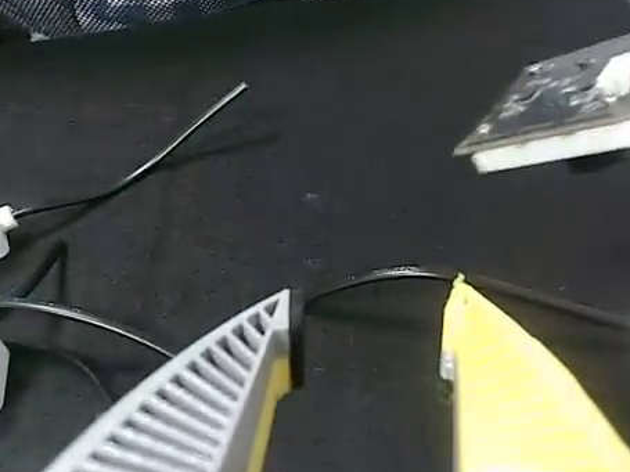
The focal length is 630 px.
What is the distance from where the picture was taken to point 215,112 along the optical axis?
322 millimetres

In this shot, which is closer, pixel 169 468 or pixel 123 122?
pixel 169 468

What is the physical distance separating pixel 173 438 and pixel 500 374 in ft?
0.162

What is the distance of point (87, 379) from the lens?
0.787ft

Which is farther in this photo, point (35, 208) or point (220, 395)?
point (35, 208)

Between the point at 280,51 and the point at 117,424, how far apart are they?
315 millimetres

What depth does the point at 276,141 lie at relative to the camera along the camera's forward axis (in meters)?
0.319

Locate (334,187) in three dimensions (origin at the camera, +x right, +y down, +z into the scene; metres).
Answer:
(0.009, -0.023, 0.291)

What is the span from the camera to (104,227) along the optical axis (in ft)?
0.962

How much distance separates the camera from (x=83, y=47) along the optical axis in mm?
408

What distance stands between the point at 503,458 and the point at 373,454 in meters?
0.129

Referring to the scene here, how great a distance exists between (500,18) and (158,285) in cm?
25.4

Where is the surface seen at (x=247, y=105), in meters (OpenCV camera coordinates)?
(-0.037, -0.072, 0.342)

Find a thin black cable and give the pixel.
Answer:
(371, 277)

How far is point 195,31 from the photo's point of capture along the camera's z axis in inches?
15.90

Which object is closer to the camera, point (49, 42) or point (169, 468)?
point (169, 468)

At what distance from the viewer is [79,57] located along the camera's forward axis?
40.0cm

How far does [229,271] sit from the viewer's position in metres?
0.266
